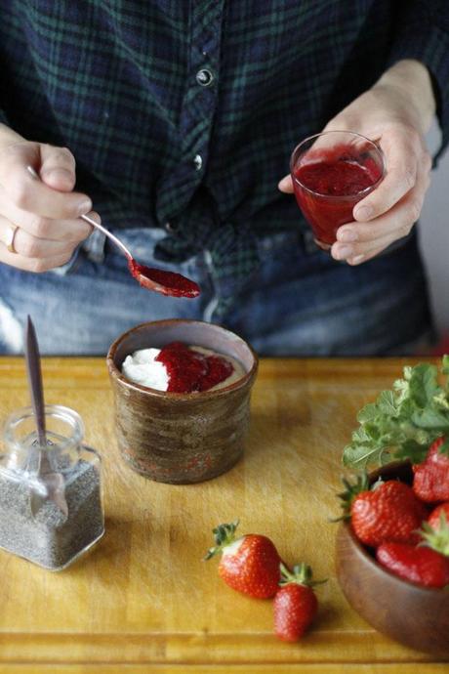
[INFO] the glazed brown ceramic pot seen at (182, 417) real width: 0.109m
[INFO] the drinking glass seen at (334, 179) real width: 0.058m
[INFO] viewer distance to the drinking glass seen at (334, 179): 1.031m
